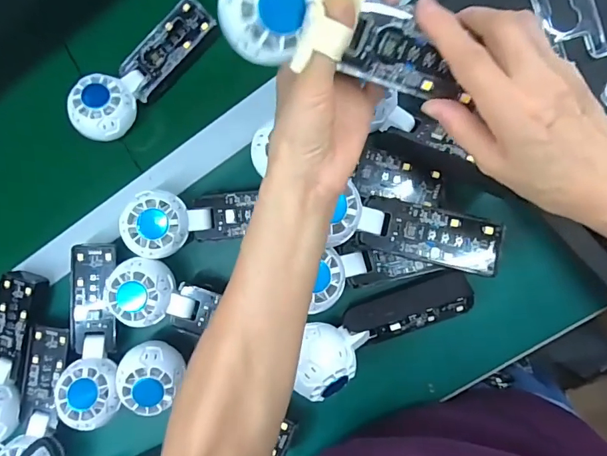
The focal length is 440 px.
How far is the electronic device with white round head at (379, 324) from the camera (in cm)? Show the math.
Edges: (294, 385), (466, 277)
Real size ≈ 17.1 cm
Apparent size = √((466 − 294)² + (385 − 277)²) = 203 px
Distance = focal length × real size ÷ apparent size = 440 × 17.1 ÷ 203 = 37.1 cm
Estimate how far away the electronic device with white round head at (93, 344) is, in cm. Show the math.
Edges: (88, 243), (86, 431)
Real size ≈ 17.9 cm
Apparent size = √((88 − 86)² + (431 − 243)²) = 188 px
Distance = focal length × real size ÷ apparent size = 440 × 17.9 ÷ 188 = 41.9 cm
